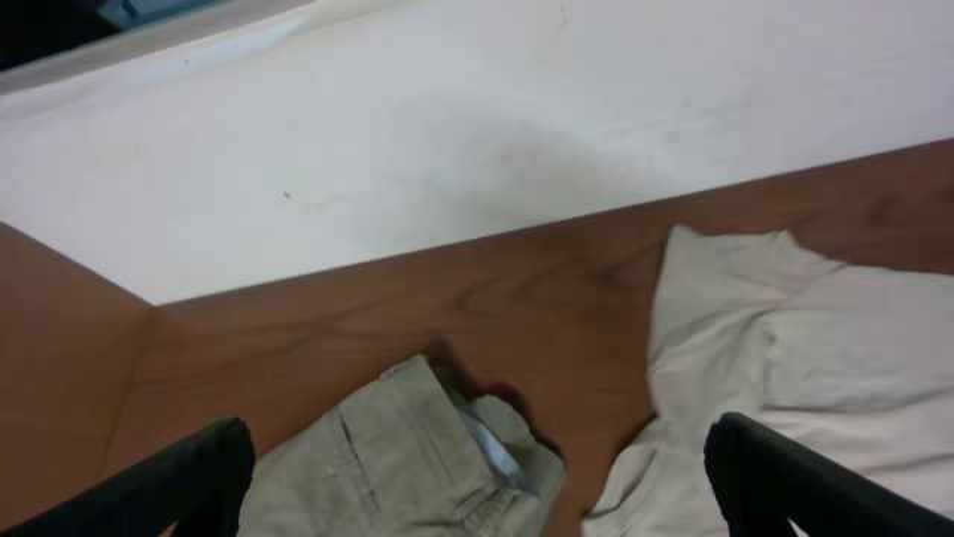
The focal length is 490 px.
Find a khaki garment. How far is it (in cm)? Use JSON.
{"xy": [385, 472], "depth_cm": 45.9}
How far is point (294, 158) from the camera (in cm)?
56.2
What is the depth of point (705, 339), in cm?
55.4
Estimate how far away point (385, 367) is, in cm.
64.1
